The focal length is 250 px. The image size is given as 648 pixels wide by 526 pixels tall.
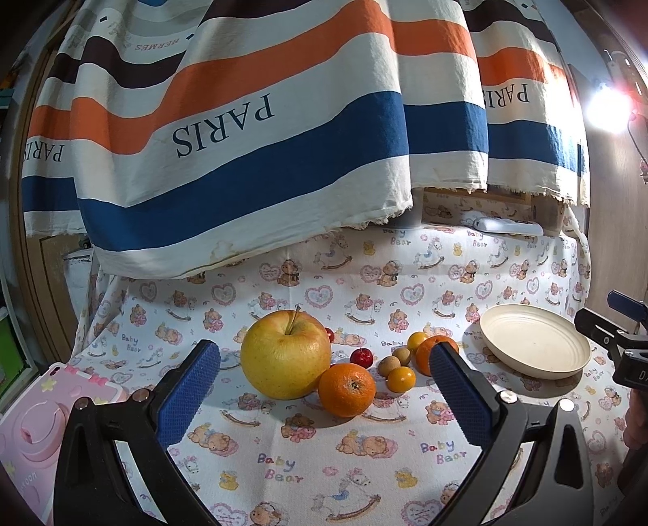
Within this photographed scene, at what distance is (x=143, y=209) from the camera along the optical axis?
230 millimetres

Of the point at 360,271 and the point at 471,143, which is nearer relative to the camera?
the point at 471,143

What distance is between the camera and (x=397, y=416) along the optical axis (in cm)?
19.2

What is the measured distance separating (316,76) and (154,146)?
0.639 ft

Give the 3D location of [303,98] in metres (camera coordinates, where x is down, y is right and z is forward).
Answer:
(-0.177, -0.021, 0.213)

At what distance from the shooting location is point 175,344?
305 millimetres

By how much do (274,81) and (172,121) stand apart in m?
0.122

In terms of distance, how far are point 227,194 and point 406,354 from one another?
263 millimetres

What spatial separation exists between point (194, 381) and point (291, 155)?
21.8cm

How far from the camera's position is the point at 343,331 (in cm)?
33.2

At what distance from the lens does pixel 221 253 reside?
0.245 m

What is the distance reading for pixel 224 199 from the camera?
9.48 inches

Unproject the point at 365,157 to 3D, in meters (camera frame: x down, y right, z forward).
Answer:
(-0.097, 0.036, 0.195)

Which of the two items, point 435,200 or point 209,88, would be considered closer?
point 209,88

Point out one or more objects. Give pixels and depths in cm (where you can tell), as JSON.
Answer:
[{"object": "orange", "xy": [346, 389], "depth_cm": 18.6}, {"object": "big yellow apple", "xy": [286, 354], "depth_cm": 19.5}, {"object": "pink toy", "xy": [41, 417]}]

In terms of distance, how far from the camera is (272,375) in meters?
0.193

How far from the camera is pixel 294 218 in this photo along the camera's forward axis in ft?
0.795

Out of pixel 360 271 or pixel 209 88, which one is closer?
pixel 209 88
